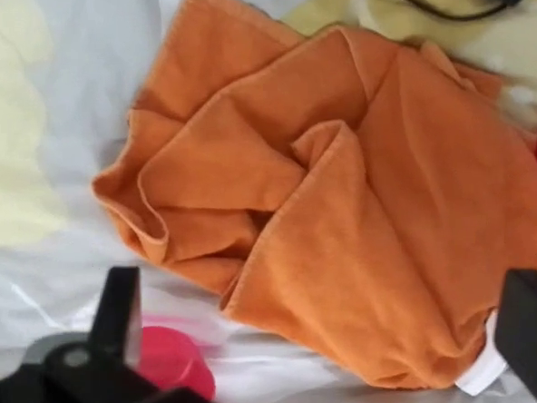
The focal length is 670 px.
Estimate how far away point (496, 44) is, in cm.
55.9
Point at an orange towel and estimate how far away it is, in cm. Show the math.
Location: (360, 191)
Edge pixels: (274, 333), (419, 43)
Span in the image = sqrt((419 - 274)^2 + (333 - 43)^2) = 324 px
True span: about 28.3 cm
Depth = focal length * true span / span in the image = 670 * 28.3 / 324 = 58.5 cm
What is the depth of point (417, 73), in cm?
54.7
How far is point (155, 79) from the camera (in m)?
0.55
